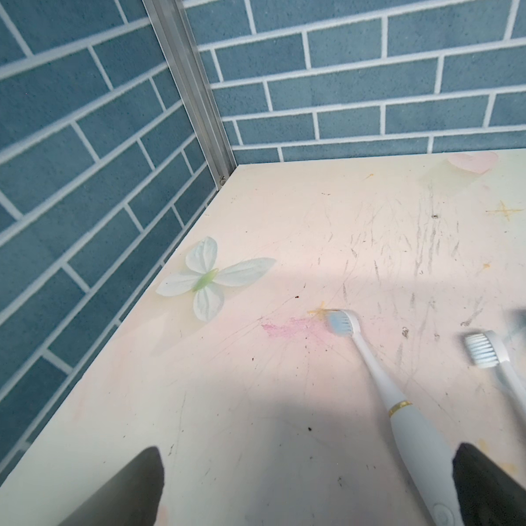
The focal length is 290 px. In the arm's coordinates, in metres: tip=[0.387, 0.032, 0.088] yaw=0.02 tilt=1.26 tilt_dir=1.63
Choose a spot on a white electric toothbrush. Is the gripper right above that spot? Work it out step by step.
White electric toothbrush: at (426, 453)
Going straight down, the gripper lands at: (331, 506)
Gap right in the image ≈ 0.053 m
Gap up in the image ≈ 0.019 m
Image right, in the arm's axes = (cos(yaw), sin(yaw)) = (cos(0.02), sin(0.02)) = (1.000, 0.020)
Image up, in the arm's axes = (-sin(yaw), cos(yaw)) = (-0.020, 1.000)
Move = gap right × image right + gap up × image up = 0.053 × (1.000, 0.020) + 0.019 × (-0.020, 1.000) = (0.053, 0.020) m
Target = tip + move = (0.387, 0.032) + (0.053, 0.020) = (0.440, 0.052) m
Distance to move = √(0.053² + 0.020²) = 0.057 m
Lined up (within 0.02 m)? 0.057 ≥ 0.02, so no
